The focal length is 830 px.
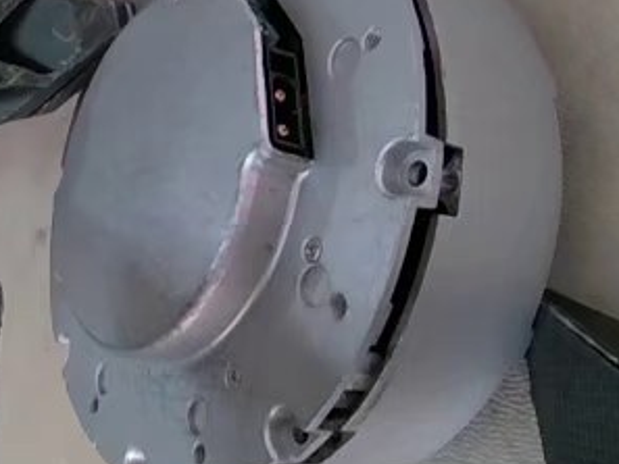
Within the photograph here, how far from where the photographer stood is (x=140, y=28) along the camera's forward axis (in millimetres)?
121

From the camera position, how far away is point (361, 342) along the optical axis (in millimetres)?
88

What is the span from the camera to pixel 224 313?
0.334 feet

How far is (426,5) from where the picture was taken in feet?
0.305

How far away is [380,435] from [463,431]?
0.024m

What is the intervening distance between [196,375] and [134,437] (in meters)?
0.017

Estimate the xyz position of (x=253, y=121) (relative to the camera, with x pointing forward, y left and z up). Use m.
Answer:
(0.096, 0.007, 0.013)

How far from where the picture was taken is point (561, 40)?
118mm

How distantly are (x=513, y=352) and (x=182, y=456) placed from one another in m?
0.044

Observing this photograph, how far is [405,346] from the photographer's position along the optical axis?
0.304 feet

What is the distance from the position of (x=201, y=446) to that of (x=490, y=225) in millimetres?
45

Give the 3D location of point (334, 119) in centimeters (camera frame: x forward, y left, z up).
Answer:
(9.6, -0.3, 1.3)

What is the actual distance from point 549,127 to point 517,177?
1.0 cm

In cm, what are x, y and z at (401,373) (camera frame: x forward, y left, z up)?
(9.5, -1.0, -1.6)

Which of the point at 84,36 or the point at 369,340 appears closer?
the point at 369,340

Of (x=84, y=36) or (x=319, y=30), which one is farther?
(x=84, y=36)

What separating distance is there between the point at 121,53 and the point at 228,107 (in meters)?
0.033

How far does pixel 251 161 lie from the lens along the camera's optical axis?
0.095 meters

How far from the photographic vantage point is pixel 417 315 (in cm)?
9.2

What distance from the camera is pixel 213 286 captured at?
9.9cm

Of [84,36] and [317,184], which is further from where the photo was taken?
[84,36]
